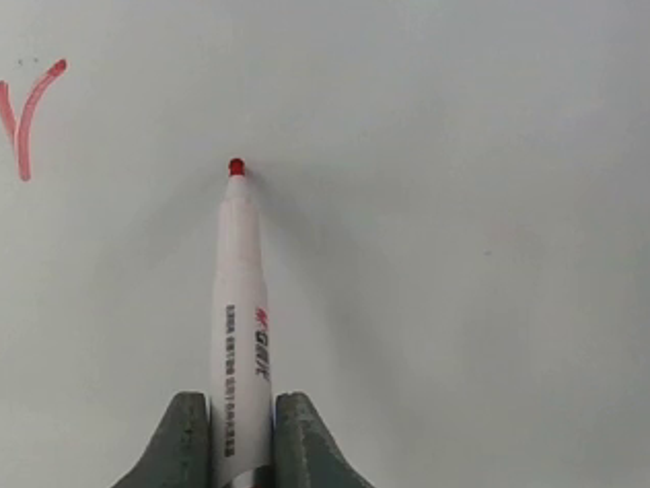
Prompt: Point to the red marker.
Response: column 239, row 307

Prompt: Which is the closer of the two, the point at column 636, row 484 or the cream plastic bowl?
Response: Can't see any cream plastic bowl.

